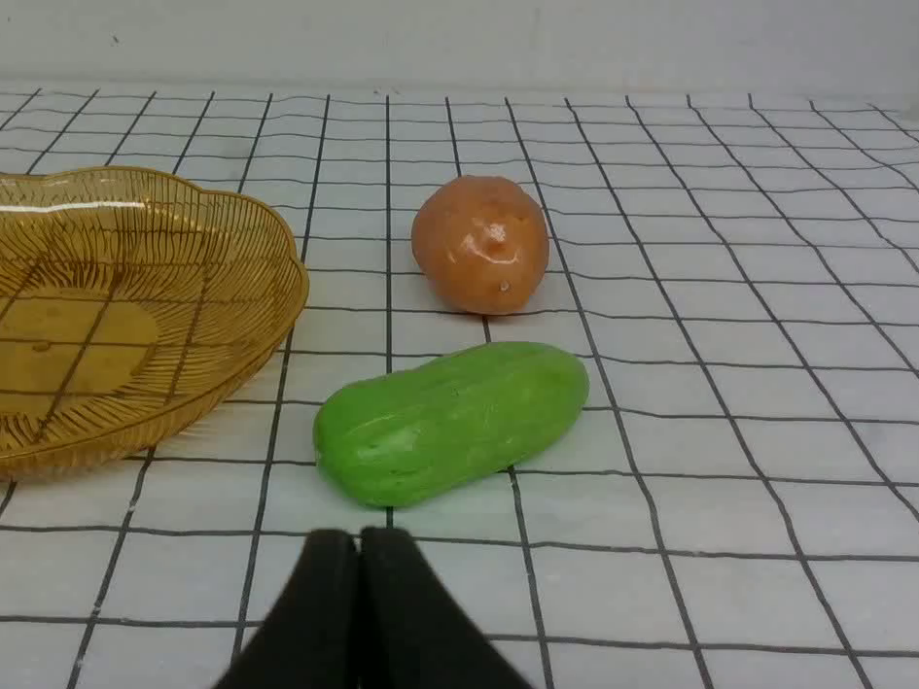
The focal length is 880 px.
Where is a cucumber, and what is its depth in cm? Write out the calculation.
Location: (452, 421)
Edges: (434, 359), (471, 481)
Size in pixels = sqrt((471 - 434)^2 + (481 - 359)^2) = 127 px
True size: about 5.1 cm
Depth = focal length * true size / size in pixels = 880 * 5.1 / 127 = 35.3 cm
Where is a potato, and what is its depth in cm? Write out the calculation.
Location: (480, 244)
Edges: (411, 243), (549, 248)
Size in pixels = sqrt((549 - 411)^2 + (248 - 243)^2) = 138 px
True size: about 6.7 cm
Depth = focal length * true size / size in pixels = 880 * 6.7 / 138 = 42.7 cm
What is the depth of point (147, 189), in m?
0.48
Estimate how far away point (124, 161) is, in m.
0.61
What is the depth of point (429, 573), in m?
0.10
